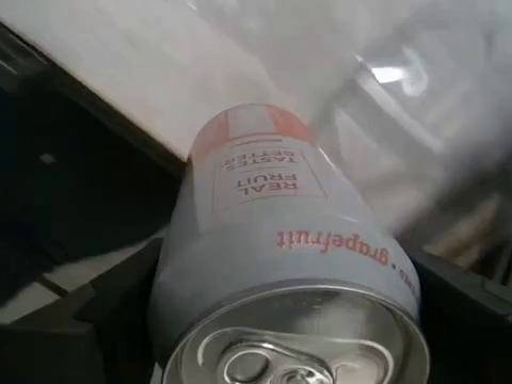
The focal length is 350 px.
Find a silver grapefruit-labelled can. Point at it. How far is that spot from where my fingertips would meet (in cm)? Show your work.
Where the fingertips would meet: at (277, 253), depth: about 10.9 cm
Silver grapefruit-labelled can: at (285, 307), depth: about 7.3 cm
Forward = object depth - fingertip depth = 7.3 - 10.9 = -3.6 cm
Right of the fingertips: about -0.2 cm
Down from the fingertips: about 0.5 cm
Total distance = sqrt(forward^2 + right^2 + down^2) = sqrt((-3.6)^2 + (-0.2)^2 + 0.5^2) = 3.6 cm
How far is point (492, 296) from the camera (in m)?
0.067
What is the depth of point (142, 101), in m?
0.370
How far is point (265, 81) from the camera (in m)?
0.338
